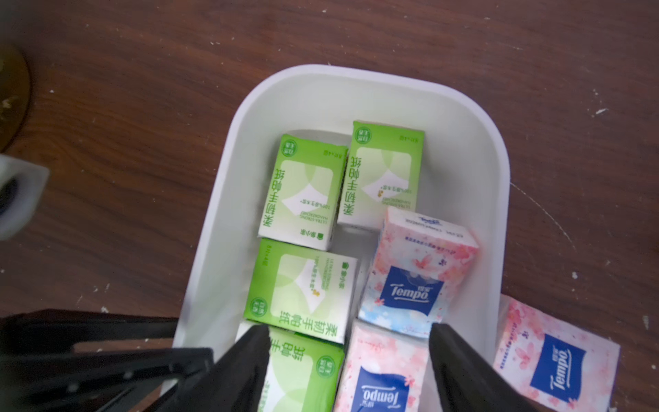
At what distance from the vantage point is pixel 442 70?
218 millimetres

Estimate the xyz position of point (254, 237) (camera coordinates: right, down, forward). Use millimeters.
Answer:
(-61, 22, 177)

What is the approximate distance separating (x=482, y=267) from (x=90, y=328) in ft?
0.700

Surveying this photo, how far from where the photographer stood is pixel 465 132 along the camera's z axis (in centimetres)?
15.3

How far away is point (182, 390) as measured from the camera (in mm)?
111

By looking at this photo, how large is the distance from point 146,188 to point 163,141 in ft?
0.146

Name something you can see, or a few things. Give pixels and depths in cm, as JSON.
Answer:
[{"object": "flat pink packet", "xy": [381, 371], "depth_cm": 14.9}]

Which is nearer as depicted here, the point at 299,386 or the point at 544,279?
the point at 299,386

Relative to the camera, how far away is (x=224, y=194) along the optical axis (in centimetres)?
14.7

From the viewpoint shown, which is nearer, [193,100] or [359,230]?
[359,230]

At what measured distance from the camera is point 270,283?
6.31 inches

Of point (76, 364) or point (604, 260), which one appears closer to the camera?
point (76, 364)

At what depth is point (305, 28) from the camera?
234 millimetres

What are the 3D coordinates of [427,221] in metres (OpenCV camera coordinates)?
(0.058, 0.009, 0.146)

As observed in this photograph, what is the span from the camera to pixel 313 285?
0.524ft

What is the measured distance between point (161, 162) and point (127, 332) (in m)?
0.146

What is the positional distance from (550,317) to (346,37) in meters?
0.273

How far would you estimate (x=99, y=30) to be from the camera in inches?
9.63
